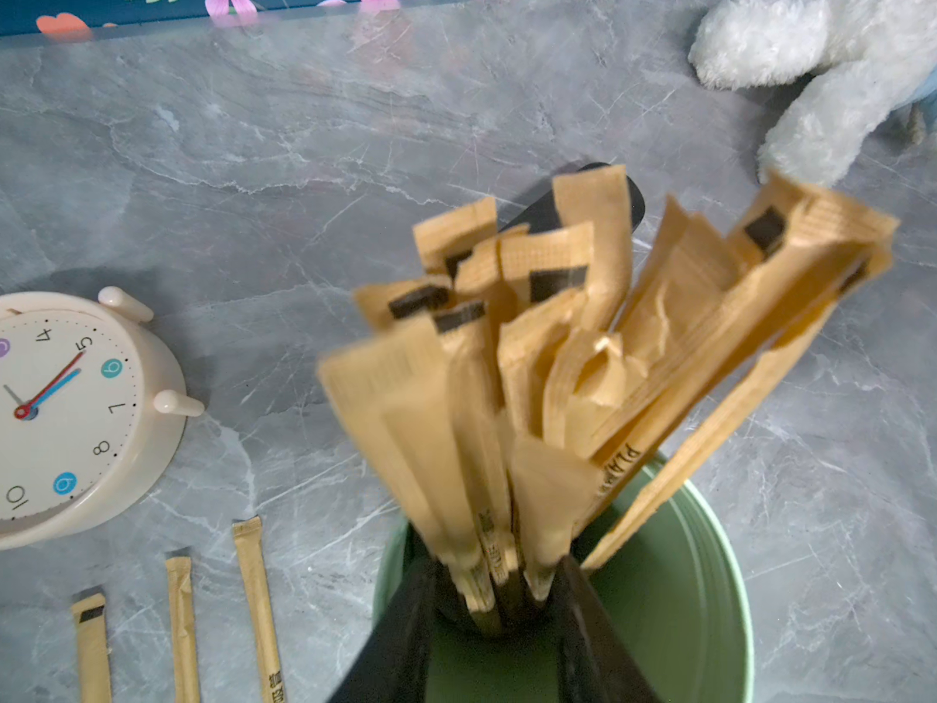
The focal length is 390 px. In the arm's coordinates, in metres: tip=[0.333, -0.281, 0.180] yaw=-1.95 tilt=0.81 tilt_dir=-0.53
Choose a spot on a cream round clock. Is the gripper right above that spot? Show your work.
Cream round clock: at (75, 408)
Where the gripper would land: (461, 526)
Offset right in the picture ≈ -0.211 m
Offset up in the picture ≈ 0.060 m
Picture right, in the arm's axes = (cos(yaw), sin(yaw)) = (cos(-1.95), sin(-1.95)) = (-0.370, -0.929)
Picture up, in the arm's axes = (-sin(yaw), cos(yaw)) = (0.929, -0.370)
Move = offset right * picture right + offset up * picture up = -0.211 * (-0.370, -0.929) + 0.060 * (0.929, -0.370) = (0.134, 0.174) m
Target = tip + move = (0.333, -0.281) + (0.134, 0.174) = (0.467, -0.107) m
Distance to move = sqrt(0.134^2 + 0.174^2) = 0.220 m
Lined up (within 0.02 m)? 0.220 >= 0.02, so no
